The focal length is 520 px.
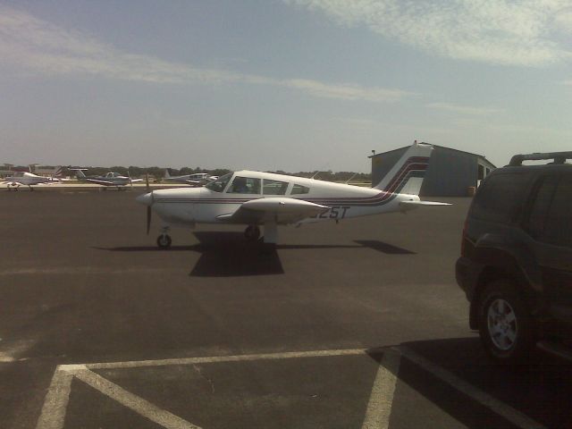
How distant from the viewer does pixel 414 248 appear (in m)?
13.4

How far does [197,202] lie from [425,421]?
9.89 meters

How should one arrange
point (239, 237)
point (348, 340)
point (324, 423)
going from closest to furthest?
point (324, 423)
point (348, 340)
point (239, 237)

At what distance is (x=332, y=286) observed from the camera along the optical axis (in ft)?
28.5

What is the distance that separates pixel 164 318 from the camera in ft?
21.6

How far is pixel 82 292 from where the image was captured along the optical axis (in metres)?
8.05

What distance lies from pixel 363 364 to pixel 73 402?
8.47 ft

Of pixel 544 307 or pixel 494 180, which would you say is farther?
pixel 494 180

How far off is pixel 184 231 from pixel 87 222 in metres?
5.20

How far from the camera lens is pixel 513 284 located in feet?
15.5

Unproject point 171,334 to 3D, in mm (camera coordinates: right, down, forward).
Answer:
(-1313, 1375, 5930)

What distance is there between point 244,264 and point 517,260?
22.7ft

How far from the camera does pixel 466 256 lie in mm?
5445

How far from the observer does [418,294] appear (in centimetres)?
807

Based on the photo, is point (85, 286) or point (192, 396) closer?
point (192, 396)

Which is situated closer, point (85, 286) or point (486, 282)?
point (486, 282)

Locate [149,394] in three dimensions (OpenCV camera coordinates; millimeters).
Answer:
(-1115, 1473, 4242)

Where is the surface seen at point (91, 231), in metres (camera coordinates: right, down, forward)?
(-6.26, 0.53, 16.69)

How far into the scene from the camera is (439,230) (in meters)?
17.8

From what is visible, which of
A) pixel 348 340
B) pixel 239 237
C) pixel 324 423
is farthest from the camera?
pixel 239 237

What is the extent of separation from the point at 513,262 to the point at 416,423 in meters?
1.76

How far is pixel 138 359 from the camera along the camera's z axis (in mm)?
5082

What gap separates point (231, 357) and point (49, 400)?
5.63ft
